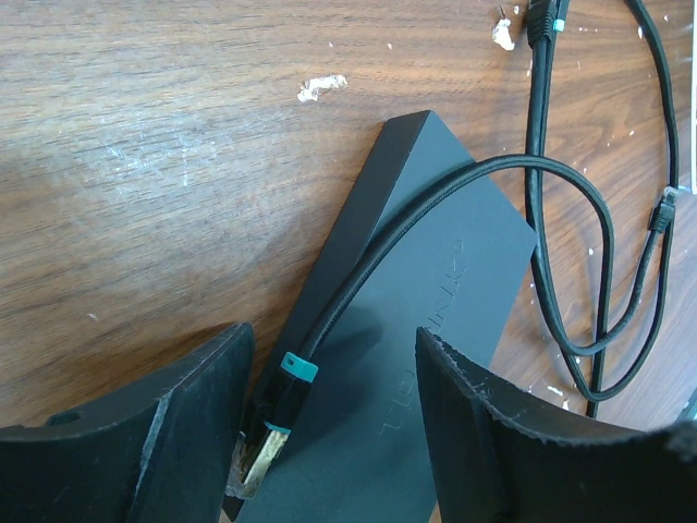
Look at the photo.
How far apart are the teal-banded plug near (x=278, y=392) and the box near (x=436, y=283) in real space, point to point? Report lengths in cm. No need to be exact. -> Roughly 8 cm
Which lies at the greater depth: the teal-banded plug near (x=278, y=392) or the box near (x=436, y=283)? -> The box
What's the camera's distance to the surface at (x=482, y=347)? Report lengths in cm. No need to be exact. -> Roughly 20 cm
